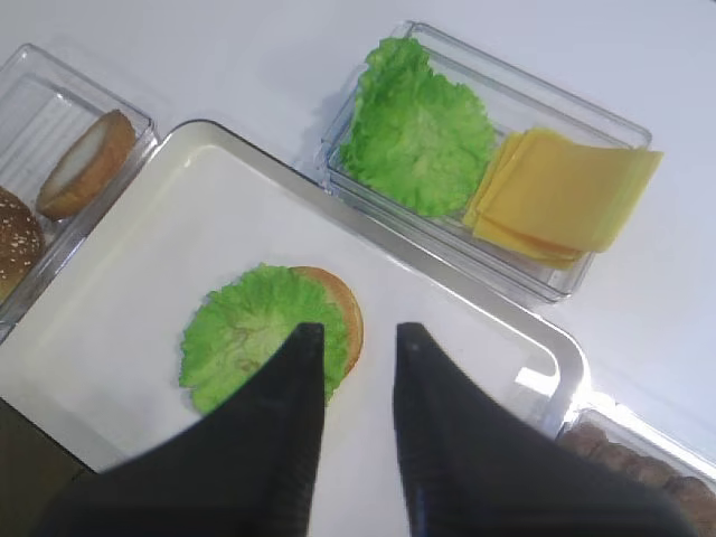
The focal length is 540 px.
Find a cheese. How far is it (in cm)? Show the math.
Pixel: (565, 195)
Endpoints: (498, 173), (633, 205)
Size in the image = √((633 - 498)² + (205 - 173)²) = 139 px
Real size ≈ 9.5 cm
Depth = focal length × real size / size in the image = 540 × 9.5 / 139 = 36.9 cm
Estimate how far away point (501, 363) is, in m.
0.401
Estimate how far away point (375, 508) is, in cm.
37.8
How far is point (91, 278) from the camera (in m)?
0.429
